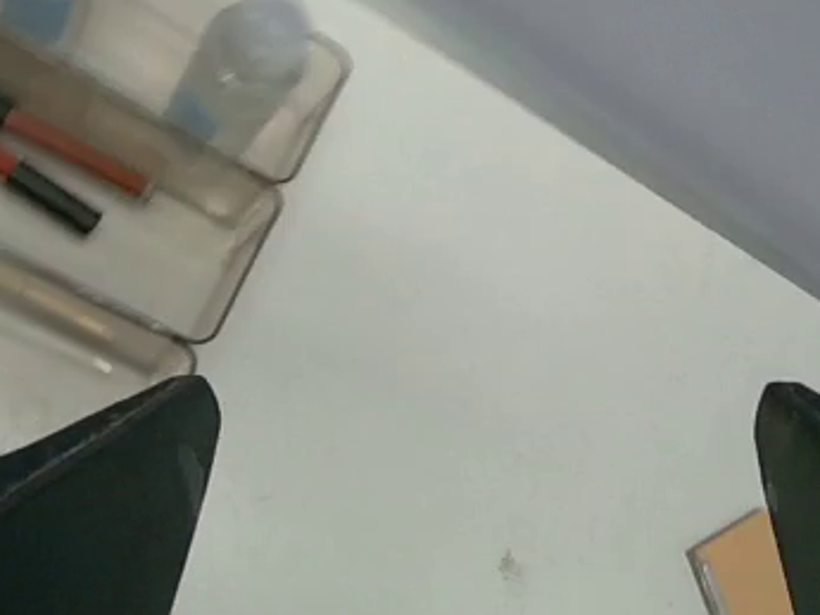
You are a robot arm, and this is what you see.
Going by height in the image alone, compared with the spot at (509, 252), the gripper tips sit lower.
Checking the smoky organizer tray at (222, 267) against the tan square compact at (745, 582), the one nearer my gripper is the smoky organizer tray.
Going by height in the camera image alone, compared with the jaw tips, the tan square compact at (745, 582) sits lower.
